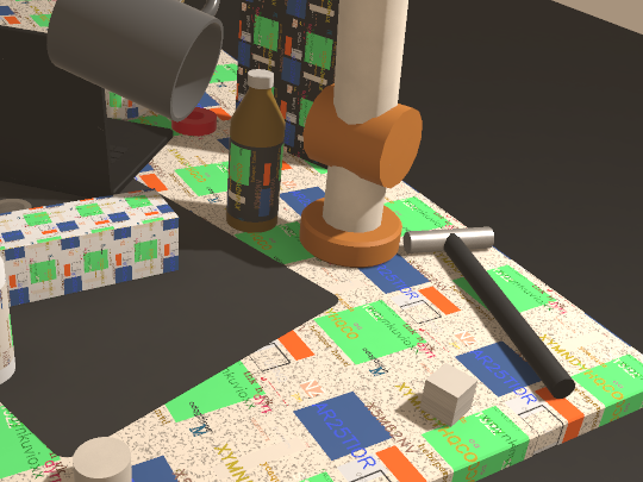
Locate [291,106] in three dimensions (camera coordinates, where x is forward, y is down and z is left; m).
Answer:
(1.186, -0.193, 0.044)

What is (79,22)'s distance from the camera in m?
0.563

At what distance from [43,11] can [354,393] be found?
1.271m

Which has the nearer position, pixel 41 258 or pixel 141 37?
pixel 141 37

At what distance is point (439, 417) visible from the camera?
754 mm

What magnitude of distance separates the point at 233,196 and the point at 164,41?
0.448 meters

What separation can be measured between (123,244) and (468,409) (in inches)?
15.40

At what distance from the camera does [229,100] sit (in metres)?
1.380

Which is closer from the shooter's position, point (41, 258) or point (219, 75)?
point (41, 258)

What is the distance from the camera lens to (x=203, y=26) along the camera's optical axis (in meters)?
0.564

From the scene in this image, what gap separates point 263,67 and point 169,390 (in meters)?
0.588

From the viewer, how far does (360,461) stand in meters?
0.702

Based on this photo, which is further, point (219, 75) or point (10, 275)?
point (219, 75)

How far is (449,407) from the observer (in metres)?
0.742

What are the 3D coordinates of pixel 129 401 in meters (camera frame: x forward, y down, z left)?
(0.736, 0.143, 0.171)

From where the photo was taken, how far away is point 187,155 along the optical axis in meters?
1.183

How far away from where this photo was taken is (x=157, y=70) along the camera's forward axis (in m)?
0.560
